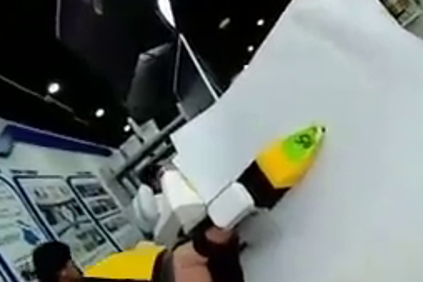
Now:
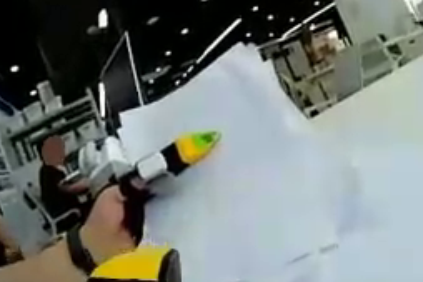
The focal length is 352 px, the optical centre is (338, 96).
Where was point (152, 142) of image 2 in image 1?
[223, 169]
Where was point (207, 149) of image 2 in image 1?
[308, 158]
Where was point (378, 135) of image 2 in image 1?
out of view
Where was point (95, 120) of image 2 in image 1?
hidden
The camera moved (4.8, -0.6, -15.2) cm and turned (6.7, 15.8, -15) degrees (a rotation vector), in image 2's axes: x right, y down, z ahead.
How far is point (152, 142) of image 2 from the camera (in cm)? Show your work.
In image 1: (223, 169)
Lens distortion: too large to triangulate
Depth by eye ~ 37.5 cm
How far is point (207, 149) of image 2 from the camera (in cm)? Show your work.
In image 1: (308, 158)
Lens distortion: too large to triangulate
Depth by eye ~ 36.0 cm
